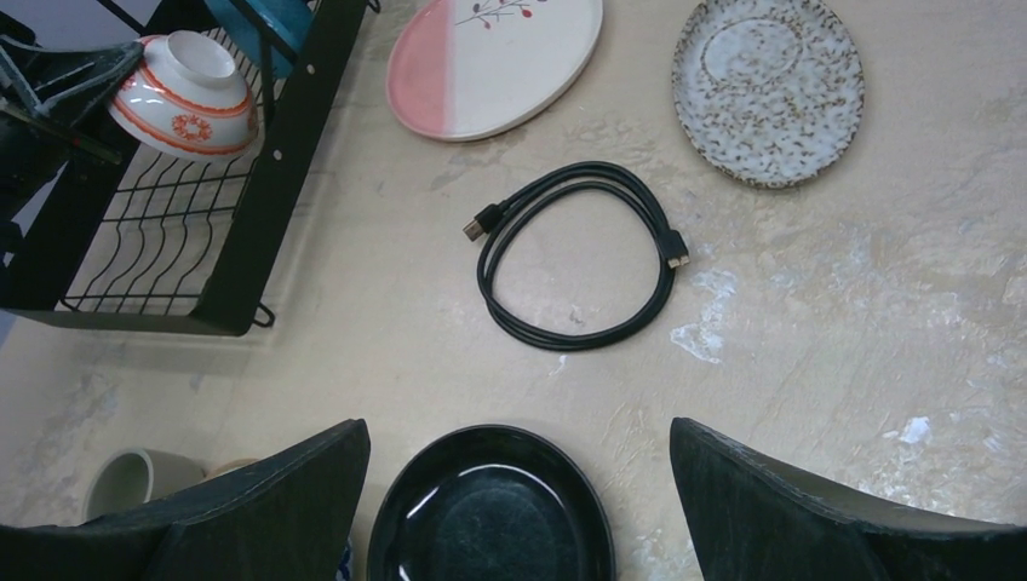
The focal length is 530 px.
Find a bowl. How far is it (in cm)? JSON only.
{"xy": [183, 108], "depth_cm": 39.9}
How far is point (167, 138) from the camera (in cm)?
40.3
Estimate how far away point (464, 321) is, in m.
0.378
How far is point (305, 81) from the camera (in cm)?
47.4
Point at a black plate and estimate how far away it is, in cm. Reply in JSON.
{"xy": [489, 513], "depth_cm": 31.3}
